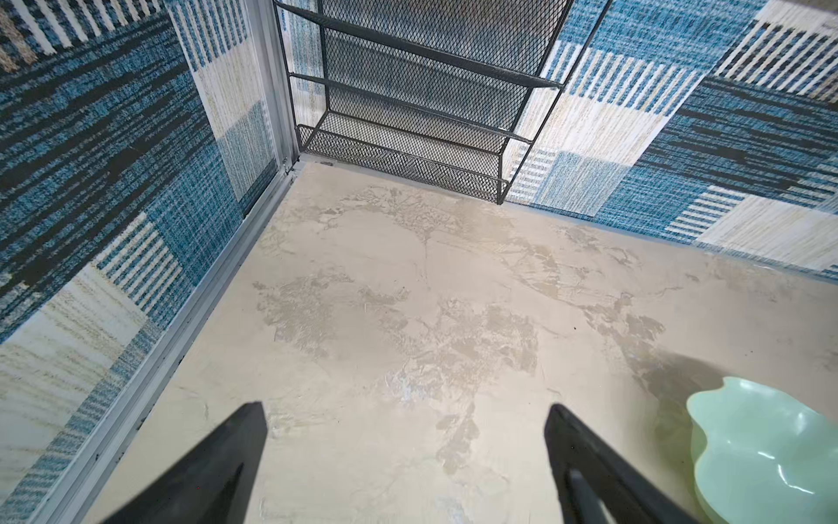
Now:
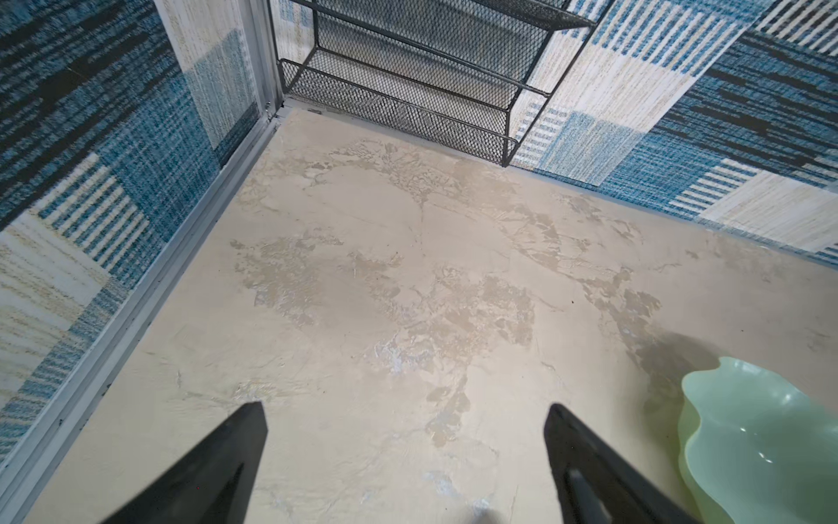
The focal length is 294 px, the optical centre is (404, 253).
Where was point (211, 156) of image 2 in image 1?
[235, 207]
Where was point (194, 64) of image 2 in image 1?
[225, 133]
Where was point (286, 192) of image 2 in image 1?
[302, 236]
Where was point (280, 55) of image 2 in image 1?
[297, 120]
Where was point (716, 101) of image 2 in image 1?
[691, 135]
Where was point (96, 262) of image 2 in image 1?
[137, 306]
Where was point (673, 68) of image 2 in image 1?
[646, 110]
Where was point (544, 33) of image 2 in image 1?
[525, 89]
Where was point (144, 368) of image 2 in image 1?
[175, 402]
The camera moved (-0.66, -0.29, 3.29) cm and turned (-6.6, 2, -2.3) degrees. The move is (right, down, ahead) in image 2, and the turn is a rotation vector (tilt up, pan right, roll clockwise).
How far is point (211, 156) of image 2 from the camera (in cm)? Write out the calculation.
In image 1: (235, 207)
Lens distortion: small
Corrected for the turn = (235, 207) rotated by (6.6, -2, 2.3) degrees = (219, 163)
Shift in x = 219 - 211 = 8 px, too small to triangulate
Estimated depth: about 44.9 cm
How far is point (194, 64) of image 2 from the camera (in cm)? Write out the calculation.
In image 1: (225, 133)
Lens distortion: small, but non-square pixels can throw off triangulation
Estimated depth: about 37.4 cm
